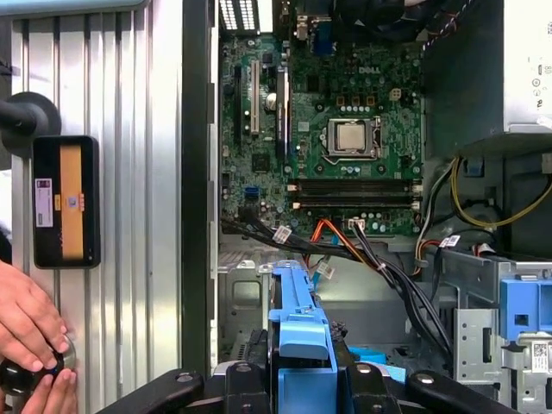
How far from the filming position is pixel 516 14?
27.4cm

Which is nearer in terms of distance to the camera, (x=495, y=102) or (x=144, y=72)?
(x=495, y=102)

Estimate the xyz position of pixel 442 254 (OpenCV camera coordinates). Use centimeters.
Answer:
(17.5, 4.6, 35.8)

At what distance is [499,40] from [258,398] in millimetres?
328

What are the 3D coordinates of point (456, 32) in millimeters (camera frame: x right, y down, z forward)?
(186, -184, 347)

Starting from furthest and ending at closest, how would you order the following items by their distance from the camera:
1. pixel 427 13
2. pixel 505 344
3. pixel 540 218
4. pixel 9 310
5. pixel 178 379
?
pixel 9 310 > pixel 540 218 > pixel 427 13 > pixel 505 344 > pixel 178 379

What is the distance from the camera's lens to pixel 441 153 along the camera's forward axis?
0.385 m

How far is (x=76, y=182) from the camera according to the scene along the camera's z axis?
0.419m

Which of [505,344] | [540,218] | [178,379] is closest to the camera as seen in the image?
[178,379]

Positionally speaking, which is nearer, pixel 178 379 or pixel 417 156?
pixel 178 379

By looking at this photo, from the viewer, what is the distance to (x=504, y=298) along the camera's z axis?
26.4cm

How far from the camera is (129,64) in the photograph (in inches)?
17.04

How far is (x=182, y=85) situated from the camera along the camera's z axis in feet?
0.845

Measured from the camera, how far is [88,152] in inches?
16.48

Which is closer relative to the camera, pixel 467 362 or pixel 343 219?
pixel 467 362

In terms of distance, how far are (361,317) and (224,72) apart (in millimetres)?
350

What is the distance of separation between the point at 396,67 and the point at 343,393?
1.335ft

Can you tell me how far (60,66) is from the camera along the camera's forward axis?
0.433 m

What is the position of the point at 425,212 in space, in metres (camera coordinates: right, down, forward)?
(0.185, 0.002, 0.420)

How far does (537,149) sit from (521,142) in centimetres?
5.4

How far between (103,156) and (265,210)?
0.219 m

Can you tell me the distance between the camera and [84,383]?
1.423 feet

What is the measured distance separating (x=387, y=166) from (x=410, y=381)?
0.344 m
